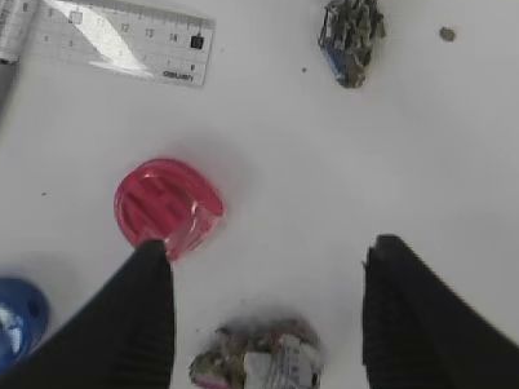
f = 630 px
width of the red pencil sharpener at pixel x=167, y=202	3.9 centimeters.
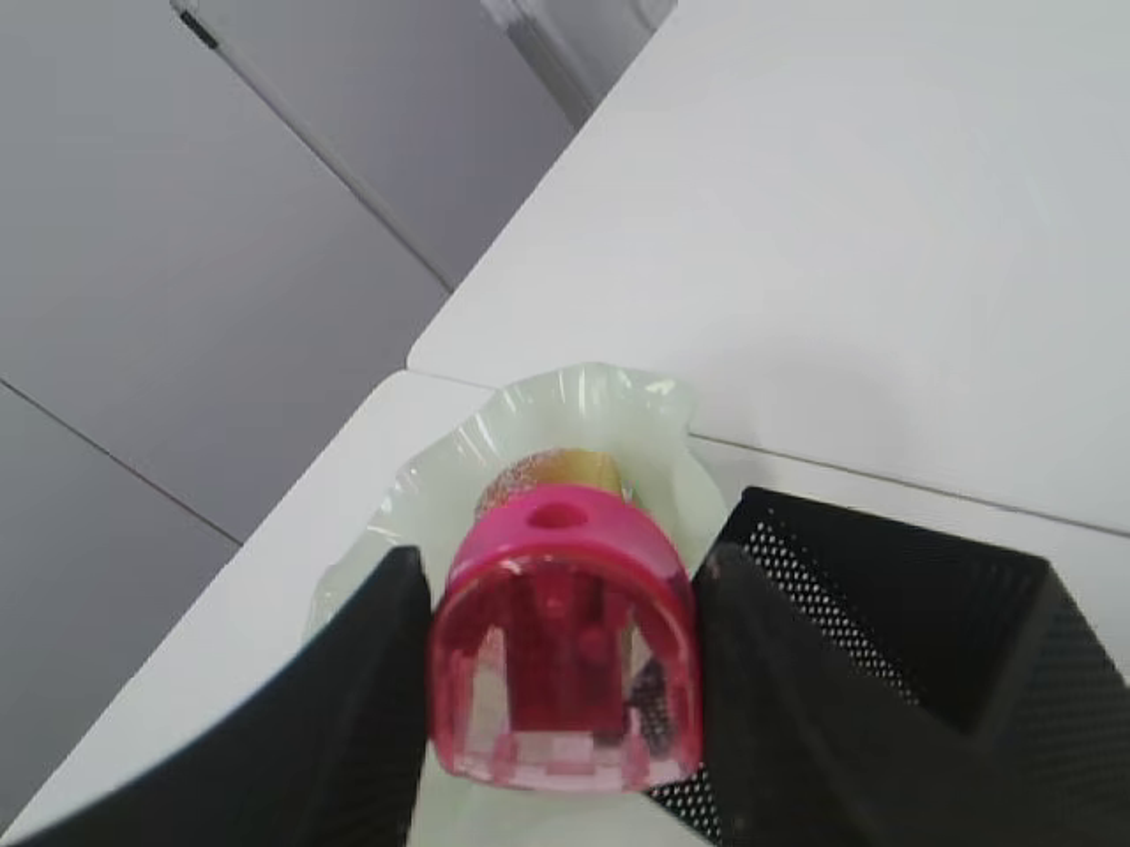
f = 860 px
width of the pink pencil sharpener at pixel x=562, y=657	3.2 centimeters.
